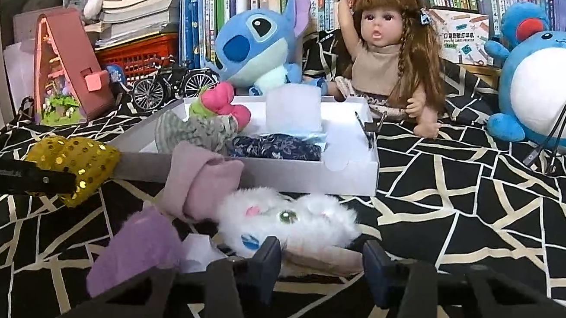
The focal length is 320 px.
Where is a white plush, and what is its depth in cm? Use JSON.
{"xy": [314, 223], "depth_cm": 20.1}
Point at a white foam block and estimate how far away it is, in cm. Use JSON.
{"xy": [292, 106], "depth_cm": 37.7}
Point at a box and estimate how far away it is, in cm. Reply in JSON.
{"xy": [347, 168], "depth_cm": 28.3}
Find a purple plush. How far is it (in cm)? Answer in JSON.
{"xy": [146, 242], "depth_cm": 15.9}
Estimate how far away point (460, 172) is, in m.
0.336
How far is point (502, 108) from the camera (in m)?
0.440
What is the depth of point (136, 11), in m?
0.533
